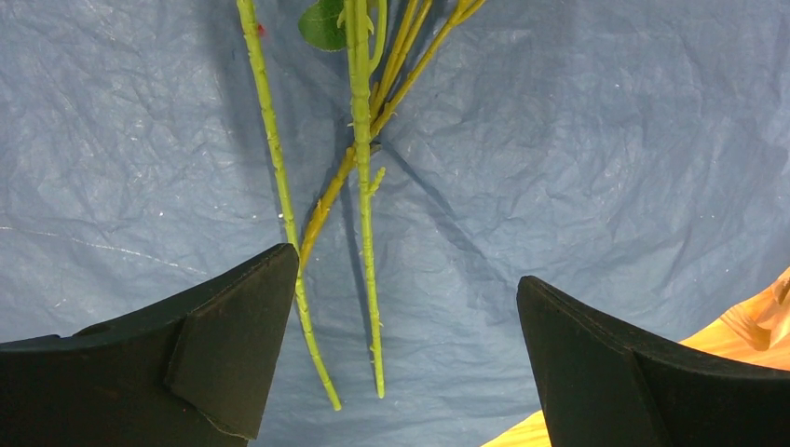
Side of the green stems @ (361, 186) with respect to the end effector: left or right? I'd say left.
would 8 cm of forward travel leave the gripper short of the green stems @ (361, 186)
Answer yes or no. no
